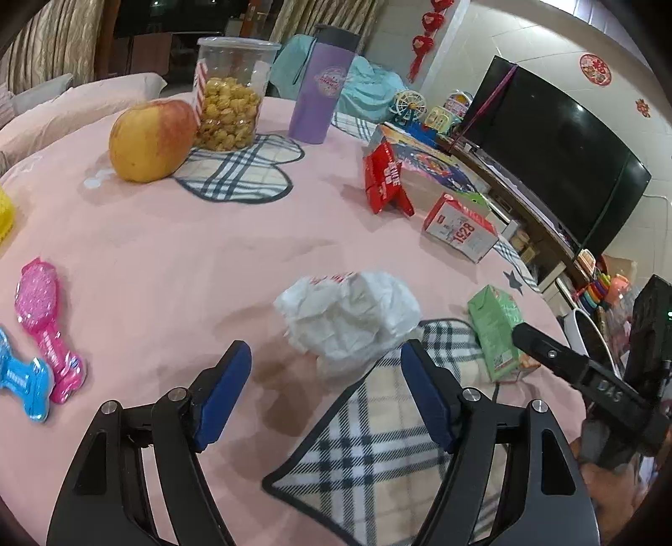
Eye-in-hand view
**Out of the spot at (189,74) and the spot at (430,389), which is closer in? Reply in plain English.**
The spot at (430,389).

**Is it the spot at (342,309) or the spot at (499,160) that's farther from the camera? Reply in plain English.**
The spot at (499,160) is further away.

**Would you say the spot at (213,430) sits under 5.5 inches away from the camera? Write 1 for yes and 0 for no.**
1

